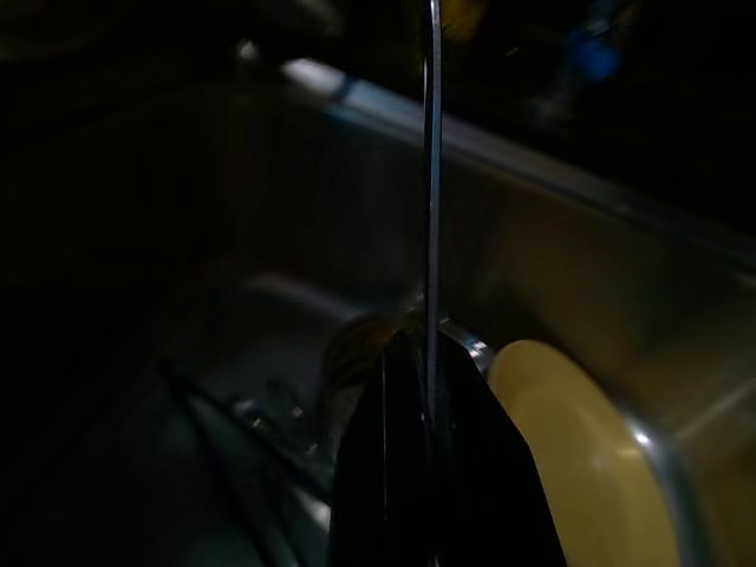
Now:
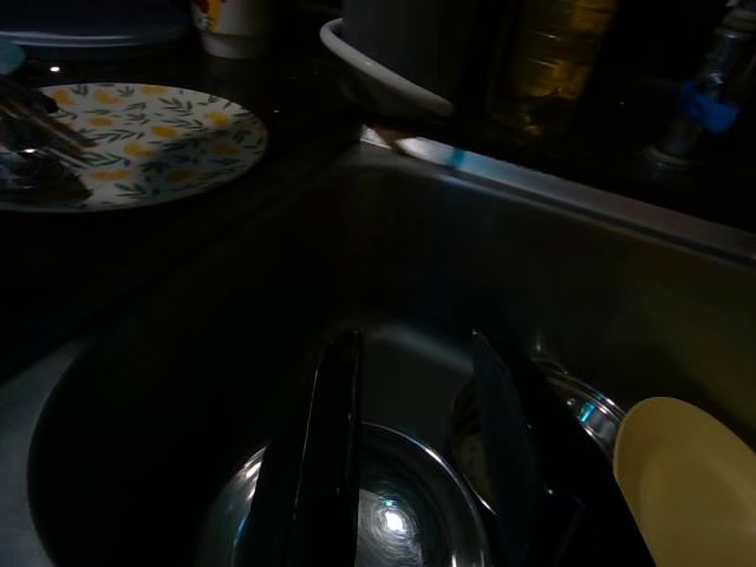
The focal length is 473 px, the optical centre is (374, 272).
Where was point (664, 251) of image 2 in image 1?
[543, 198]
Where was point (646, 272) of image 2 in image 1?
[526, 219]
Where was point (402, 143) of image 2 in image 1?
[287, 64]
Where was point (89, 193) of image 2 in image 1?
out of view
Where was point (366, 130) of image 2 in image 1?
[246, 44]
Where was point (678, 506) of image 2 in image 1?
[541, 439]
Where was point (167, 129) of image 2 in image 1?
out of view
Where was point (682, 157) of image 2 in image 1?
[564, 108]
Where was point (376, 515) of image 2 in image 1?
hidden
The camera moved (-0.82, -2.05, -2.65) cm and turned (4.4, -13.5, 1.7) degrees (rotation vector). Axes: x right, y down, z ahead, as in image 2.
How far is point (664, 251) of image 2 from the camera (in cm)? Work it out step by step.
In image 1: (543, 198)
Lens distortion: small
Without the rotation = (543, 198) rotated by (-4.4, 13.5, -1.7) degrees = (678, 221)
Disparity in y = 221 - 251 = -30 px
Pixels from centre = 221 - 272 = -51 px
Depth = (focal length · move down - pixels from centre · move ahead) / disparity = (473 · (-2.05) - (-51) · (-2.65)) / (-30) = (-969.65 - 135.15) / (-30) = -1104.8 / (-30) = 36.8 cm
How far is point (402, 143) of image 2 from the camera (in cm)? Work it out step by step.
In image 1: (287, 64)
Lens distortion: small
Without the rotation = (287, 64) rotated by (-4.4, 13.5, -1.7) degrees = (395, 110)
Disparity in y = 110 - 143 = -33 px
Pixels from centre = 110 - 272 = -162 px
Depth = (focal length · move down - pixels from centre · move ahead) / disparity = (473 · (-2.05) - (-162) · (-2.65)) / (-33) = (-969.65 - 429.3) / (-33) = -1398.95 / (-33) = 42.4 cm
